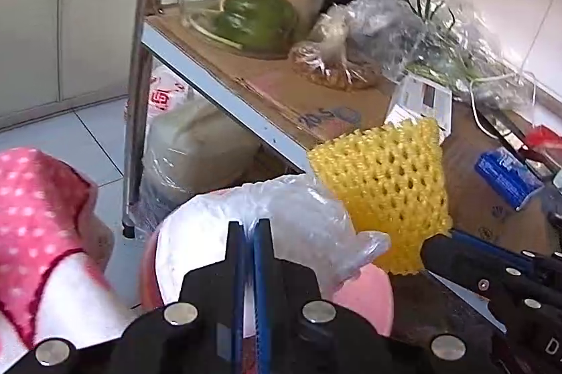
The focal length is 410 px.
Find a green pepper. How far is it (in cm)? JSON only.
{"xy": [258, 21], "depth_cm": 50.6}
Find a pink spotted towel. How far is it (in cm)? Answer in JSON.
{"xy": [16, 229], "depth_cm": 26.7}
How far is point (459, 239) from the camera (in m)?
0.17
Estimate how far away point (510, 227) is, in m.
0.34
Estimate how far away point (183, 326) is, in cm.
7.4
